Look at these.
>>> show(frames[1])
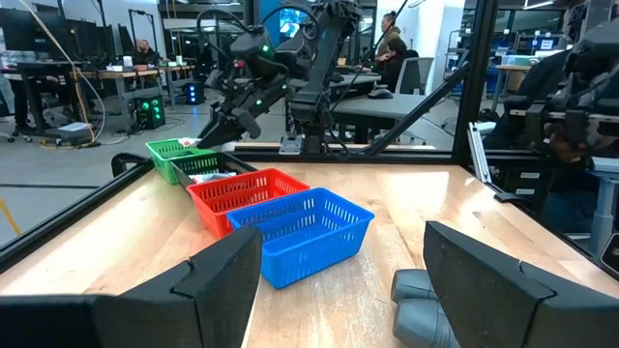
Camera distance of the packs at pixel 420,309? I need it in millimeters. Approximately 261 millimetres.
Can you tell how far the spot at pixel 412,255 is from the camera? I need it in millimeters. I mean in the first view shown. Approximately 399 millimetres.
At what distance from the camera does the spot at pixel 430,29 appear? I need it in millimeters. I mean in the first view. Approximately 3798 millimetres.
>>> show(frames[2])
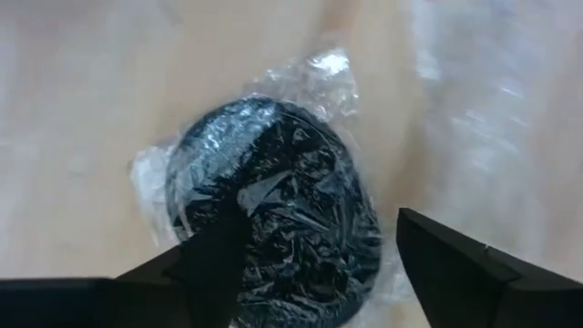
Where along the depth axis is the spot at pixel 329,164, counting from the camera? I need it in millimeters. Approximately 106 millimetres.
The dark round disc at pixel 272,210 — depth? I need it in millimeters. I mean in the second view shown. Approximately 106 millimetres.
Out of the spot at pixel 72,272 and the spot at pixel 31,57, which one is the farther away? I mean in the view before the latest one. The spot at pixel 31,57.
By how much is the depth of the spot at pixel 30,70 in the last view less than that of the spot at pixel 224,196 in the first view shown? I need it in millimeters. 376 millimetres.
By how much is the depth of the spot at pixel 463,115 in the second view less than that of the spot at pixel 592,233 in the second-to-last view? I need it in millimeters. 661 millimetres.
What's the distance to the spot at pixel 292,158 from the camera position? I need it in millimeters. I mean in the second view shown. Approximately 106 millimetres.
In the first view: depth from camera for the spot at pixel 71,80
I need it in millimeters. Approximately 3396 millimetres.
